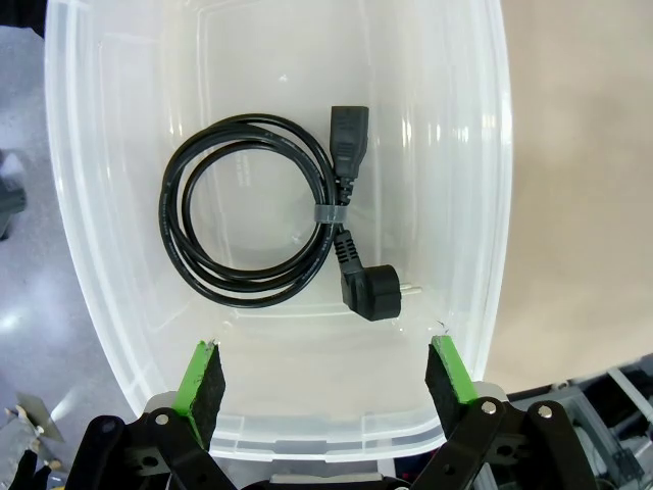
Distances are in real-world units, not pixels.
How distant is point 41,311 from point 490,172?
6.257 ft

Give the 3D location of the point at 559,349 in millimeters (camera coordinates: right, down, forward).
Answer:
(236, 98, 310)

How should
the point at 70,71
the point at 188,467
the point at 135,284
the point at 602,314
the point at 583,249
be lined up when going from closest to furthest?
the point at 188,467
the point at 70,71
the point at 135,284
the point at 583,249
the point at 602,314

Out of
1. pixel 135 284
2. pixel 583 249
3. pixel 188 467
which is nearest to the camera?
pixel 188 467

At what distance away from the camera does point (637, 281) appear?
0.282 m

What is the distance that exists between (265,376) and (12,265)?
1.763 metres

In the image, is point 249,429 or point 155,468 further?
point 249,429

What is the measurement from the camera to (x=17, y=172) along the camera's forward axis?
1147 mm

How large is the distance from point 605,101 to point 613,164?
0.184 feet

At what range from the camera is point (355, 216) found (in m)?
0.262

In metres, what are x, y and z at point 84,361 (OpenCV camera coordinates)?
(-1.159, 0.527, 1.462)

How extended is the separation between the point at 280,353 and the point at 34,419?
251.9 centimetres

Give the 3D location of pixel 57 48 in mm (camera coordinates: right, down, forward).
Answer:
(-135, -103, 130)

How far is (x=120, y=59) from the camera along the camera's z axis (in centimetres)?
17.8

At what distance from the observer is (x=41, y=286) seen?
1329 mm

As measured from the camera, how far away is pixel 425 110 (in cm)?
22.6

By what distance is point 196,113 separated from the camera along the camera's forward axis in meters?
0.237

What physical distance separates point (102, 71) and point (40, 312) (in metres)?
1.777

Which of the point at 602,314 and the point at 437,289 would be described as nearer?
the point at 437,289

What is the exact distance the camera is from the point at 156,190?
234mm

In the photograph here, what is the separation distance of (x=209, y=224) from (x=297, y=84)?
4.63 inches

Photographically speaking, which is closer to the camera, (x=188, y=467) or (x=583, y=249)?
(x=188, y=467)

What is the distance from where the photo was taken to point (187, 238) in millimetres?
253
